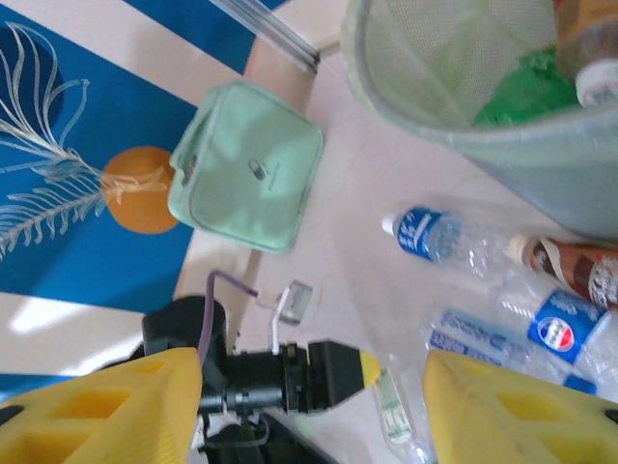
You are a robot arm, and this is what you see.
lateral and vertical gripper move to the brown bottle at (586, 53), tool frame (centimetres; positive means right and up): (20.3, 6.5)
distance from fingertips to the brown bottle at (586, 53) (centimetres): 32.2
